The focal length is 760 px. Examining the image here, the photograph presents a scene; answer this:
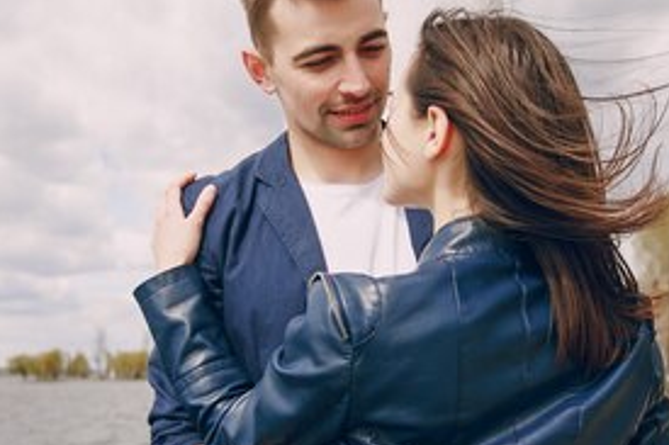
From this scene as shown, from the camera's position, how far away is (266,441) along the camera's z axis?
118cm

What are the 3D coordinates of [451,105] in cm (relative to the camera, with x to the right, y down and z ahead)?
(19, -19, 129)

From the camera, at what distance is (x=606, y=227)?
122 centimetres

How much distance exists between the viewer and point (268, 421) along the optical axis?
117 centimetres

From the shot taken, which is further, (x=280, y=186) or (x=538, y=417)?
(x=280, y=186)

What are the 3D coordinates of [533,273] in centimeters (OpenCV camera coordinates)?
(32, 8, 122)

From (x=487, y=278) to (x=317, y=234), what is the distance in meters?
0.64

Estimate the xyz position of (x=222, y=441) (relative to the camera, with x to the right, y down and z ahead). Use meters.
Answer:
(-0.20, 0.39, 1.33)

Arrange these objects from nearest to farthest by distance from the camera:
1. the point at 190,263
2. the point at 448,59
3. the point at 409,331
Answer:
the point at 409,331, the point at 448,59, the point at 190,263

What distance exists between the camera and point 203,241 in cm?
172

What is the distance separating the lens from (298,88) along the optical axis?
5.74 ft

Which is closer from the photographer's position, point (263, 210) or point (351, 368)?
point (351, 368)

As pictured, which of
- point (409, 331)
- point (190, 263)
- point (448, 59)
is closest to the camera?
point (409, 331)

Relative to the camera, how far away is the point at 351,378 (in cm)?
111

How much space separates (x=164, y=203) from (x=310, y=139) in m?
0.38

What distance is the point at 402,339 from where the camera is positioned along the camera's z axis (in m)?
1.10

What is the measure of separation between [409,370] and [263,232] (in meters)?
0.73

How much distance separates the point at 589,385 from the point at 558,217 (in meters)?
0.27

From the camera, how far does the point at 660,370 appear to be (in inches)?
52.3

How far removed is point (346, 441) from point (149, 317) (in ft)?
1.75

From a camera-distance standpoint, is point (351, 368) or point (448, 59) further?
point (448, 59)

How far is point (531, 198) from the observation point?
1.20 metres

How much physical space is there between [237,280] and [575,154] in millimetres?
784
